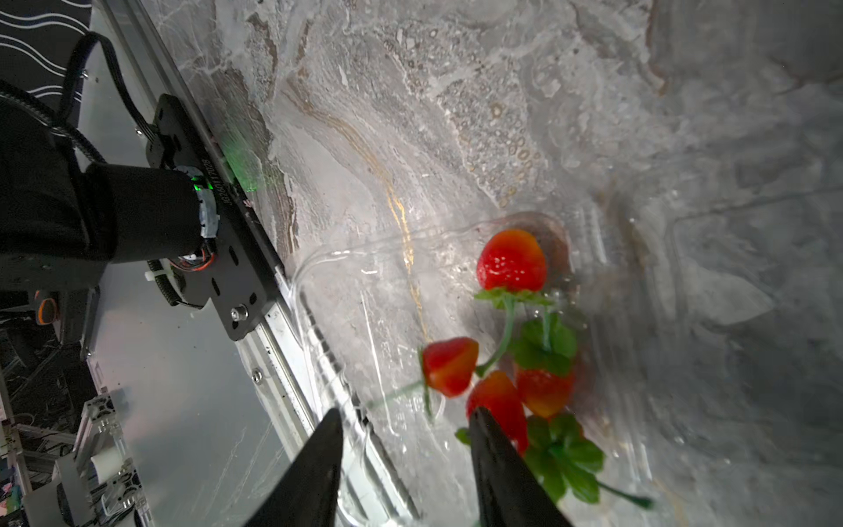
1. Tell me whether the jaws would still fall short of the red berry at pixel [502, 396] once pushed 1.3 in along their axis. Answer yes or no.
No
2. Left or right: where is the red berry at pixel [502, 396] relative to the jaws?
right
